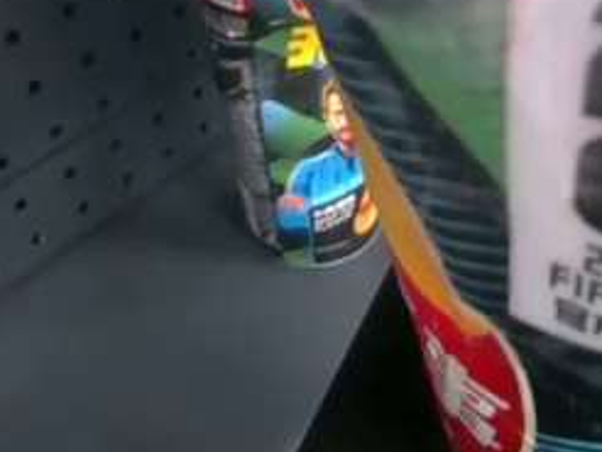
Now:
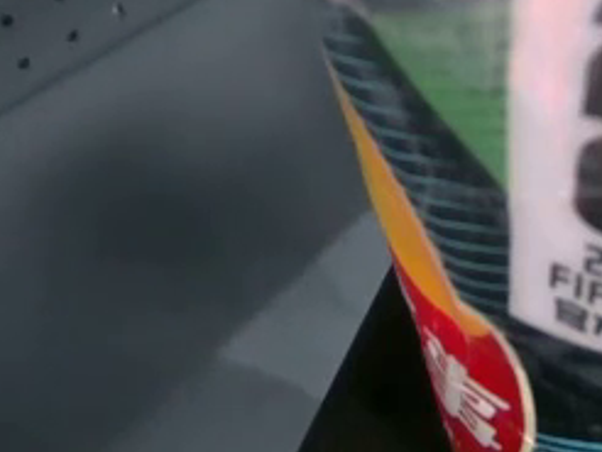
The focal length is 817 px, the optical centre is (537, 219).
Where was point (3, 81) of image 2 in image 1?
[73, 220]
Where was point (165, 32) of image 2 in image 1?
[214, 163]
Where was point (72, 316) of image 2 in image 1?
[134, 437]
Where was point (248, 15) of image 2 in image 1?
hidden
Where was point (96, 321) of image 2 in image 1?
[156, 440]
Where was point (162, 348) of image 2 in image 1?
out of view
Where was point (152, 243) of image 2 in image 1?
[206, 363]
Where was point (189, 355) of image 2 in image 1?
out of view
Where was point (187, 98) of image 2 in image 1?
[234, 224]
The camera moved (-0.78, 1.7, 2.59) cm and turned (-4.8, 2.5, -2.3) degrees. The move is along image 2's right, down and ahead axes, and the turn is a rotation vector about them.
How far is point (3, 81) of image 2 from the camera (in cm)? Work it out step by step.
Match in image 1: (73, 220)
Lens distortion: small
Corrected for the turn = (73, 220) rotated by (4.8, -2.5, 2.3) degrees = (24, 131)
Shift in y = 131 - 81 = 50 px
Pixels from centre = 131 - 219 = -88 px
Depth = (focal length × move down - pixels from centre × move ahead) / shift = (817 × 1.7 - (-88) × 2.59) / 50 = (1388.9 - (-227.92)) / 50 = 1616.82 / 50 = 32.3 cm
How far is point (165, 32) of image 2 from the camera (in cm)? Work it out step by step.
Match in image 1: (214, 163)
Lens distortion: small
Corrected for the turn = (214, 163) rotated by (4.8, -2.5, 2.3) degrees = (172, 78)
Shift in y = 78 - 32 = 46 px
Pixels from centre = 78 - 219 = -141 px
Depth = (focal length × move down - pixels from centre × move ahead) / shift = (817 × 1.7 - (-141) × 2.59) / 46 = (1388.9 - (-365.19)) / 46 = 1754.09 / 46 = 38.1 cm
